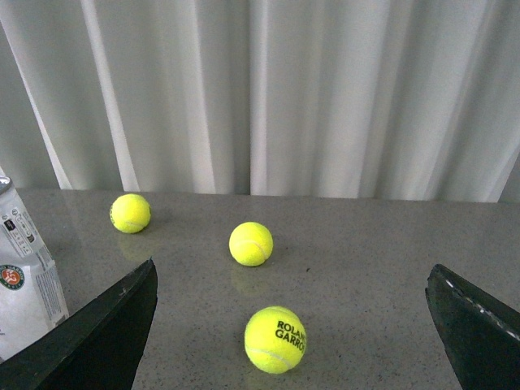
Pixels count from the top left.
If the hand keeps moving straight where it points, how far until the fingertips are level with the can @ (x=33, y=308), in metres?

about 0.141 metres

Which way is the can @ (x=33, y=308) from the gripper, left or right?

left

